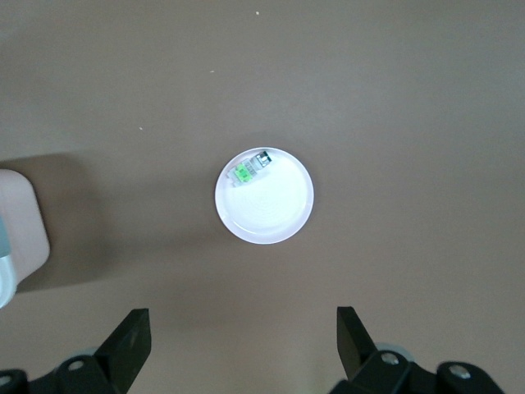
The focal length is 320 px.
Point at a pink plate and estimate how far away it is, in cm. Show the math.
Pixel: (271, 208)
Opposite edges: (214, 195), (313, 195)
Size in the image = 313 - 214 = 99 px
Physical size ~ 18.7 cm
Depth = focal length * physical size / size in the image = 320 * 18.7 / 99 = 60.4 cm
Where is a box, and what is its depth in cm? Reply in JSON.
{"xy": [20, 226], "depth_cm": 52.9}
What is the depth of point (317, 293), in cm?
65.2
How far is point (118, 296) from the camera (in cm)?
63.9
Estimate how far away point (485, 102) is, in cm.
59.8
